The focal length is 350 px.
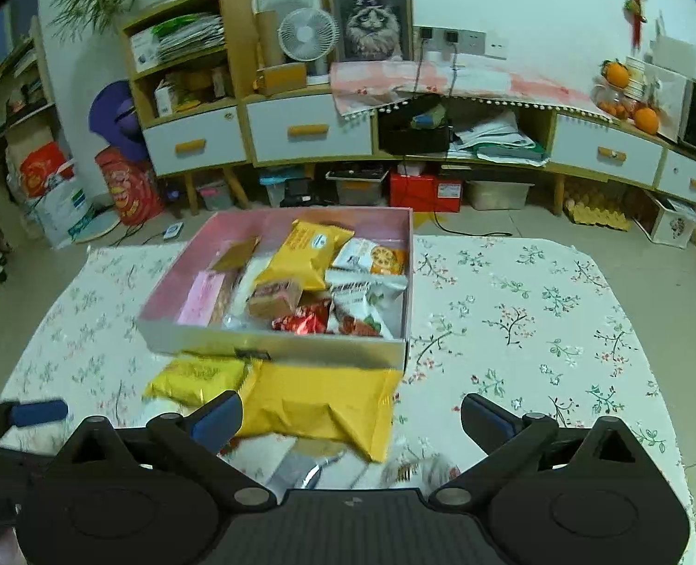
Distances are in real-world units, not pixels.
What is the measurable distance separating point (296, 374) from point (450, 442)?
12.1 centimetres

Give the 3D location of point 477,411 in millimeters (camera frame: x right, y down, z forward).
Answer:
(46, 45, 109)

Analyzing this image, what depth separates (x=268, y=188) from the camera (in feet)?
3.653

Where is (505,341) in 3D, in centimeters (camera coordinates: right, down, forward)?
(14.2, 5.2, 28.5)

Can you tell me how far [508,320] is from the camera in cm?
30.5

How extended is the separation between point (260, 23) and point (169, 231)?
0.774 metres

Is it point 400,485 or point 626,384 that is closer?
point 400,485

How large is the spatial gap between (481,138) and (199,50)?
867 millimetres

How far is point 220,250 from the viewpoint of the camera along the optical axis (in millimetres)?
427

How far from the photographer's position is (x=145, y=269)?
42.2 centimetres

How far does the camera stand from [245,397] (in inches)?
9.13

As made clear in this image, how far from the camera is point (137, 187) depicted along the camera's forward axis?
45.55 inches

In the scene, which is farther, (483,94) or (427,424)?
(483,94)

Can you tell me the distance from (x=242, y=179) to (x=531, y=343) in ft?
3.616

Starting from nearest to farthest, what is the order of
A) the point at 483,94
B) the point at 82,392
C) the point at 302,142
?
1. the point at 82,392
2. the point at 483,94
3. the point at 302,142

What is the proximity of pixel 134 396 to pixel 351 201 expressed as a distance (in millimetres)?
959

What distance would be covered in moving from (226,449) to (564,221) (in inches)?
47.34

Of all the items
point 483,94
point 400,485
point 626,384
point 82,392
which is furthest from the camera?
point 483,94

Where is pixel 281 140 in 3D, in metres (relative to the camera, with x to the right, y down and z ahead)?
(-0.199, -0.429, 0.965)

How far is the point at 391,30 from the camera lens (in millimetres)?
910

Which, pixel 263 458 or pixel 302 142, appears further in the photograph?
pixel 302 142

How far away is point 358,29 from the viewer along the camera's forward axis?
91.6cm

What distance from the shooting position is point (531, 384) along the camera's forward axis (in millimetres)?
248
